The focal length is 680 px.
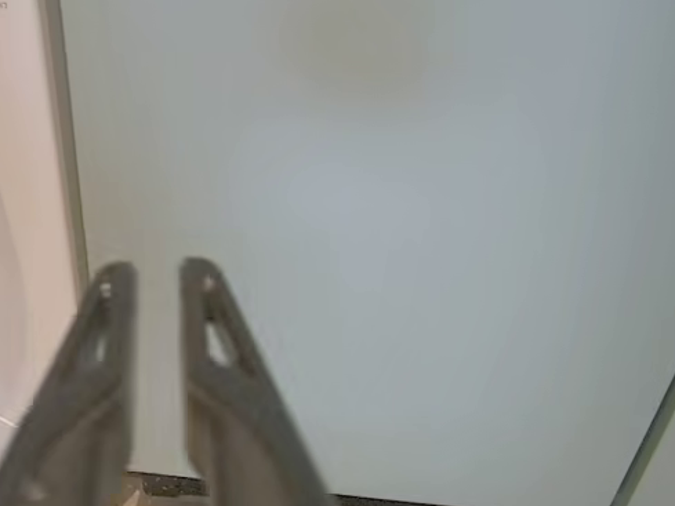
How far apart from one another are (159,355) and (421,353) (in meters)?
0.19

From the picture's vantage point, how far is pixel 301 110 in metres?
0.41

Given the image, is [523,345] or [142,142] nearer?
[142,142]

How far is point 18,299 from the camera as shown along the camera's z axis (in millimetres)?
473

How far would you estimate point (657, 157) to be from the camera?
1.457ft

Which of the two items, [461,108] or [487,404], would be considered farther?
[487,404]

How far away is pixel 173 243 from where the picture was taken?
453 mm

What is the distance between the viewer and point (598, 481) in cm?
61.2

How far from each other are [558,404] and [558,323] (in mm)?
79

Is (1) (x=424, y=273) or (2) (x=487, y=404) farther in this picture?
(2) (x=487, y=404)

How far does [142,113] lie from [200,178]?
0.06 metres

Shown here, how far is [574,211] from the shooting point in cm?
46.1

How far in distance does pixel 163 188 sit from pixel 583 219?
10.31 inches

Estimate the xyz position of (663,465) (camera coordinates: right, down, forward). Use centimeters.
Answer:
(24.1, 16.0, 60.0)

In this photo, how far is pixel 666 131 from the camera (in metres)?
0.43

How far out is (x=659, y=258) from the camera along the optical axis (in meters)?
0.49

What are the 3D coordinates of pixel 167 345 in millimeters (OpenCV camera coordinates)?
(-128, 72, 508)

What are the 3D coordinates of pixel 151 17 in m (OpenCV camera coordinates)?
(-0.103, -0.134, 0.363)

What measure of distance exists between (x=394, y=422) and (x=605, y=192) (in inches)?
9.11

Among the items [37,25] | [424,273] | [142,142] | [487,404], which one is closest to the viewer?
[37,25]

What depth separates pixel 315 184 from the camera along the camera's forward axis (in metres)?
0.43

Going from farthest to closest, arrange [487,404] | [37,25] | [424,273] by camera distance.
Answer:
[487,404] → [424,273] → [37,25]

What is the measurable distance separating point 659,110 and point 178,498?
0.52 meters
